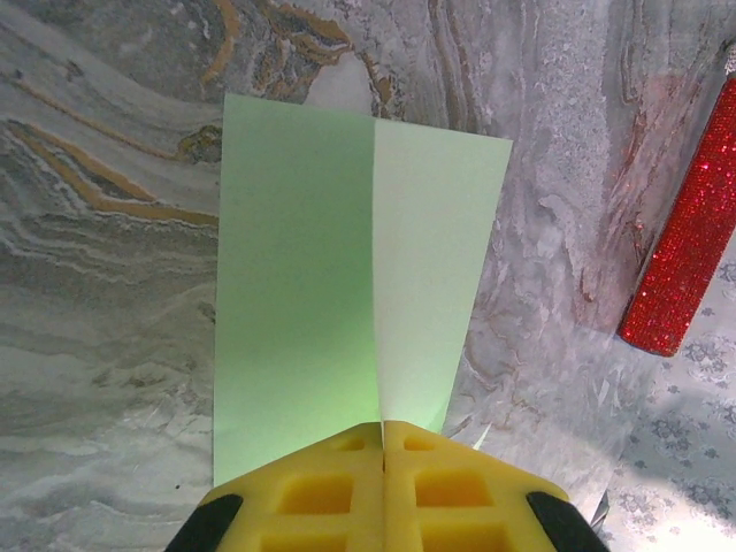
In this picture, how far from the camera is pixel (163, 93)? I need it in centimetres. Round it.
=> 7cm.
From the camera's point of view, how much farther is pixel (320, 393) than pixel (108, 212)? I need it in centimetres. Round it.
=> 5cm.
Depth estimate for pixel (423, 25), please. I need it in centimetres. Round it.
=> 11cm.
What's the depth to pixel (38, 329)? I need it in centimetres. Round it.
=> 7cm.
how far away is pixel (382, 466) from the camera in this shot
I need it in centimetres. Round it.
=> 7cm.
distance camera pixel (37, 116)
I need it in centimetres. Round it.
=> 6cm.
